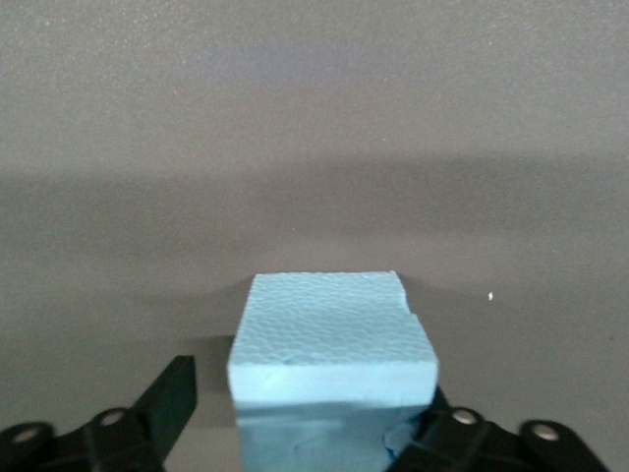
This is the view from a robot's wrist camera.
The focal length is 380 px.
Q1. So how far away from us is the spot at (218,60) in this picture? (in centimetres) Round it. Return JSON.
A1. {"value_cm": 13}

Q2. how far is the spot at (579,275) from the spot at (42,322) in real life
(in centimetres) Round it. Return JSON.
A2. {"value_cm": 23}

Q3. Where in the image do you see a blue block, and how far from the camera (in centimetres)? Return JSON.
A3. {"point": [334, 324], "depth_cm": 12}

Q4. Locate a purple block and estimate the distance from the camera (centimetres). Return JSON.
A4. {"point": null, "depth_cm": null}

